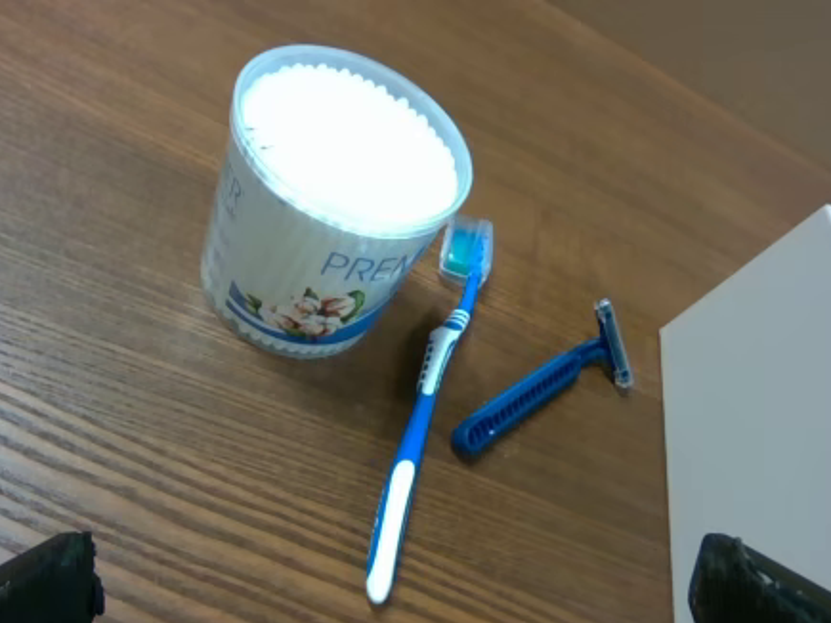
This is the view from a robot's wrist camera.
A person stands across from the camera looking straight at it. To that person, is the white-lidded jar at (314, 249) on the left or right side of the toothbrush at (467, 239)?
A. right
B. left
A

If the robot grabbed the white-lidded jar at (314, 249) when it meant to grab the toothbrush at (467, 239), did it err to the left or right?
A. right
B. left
B

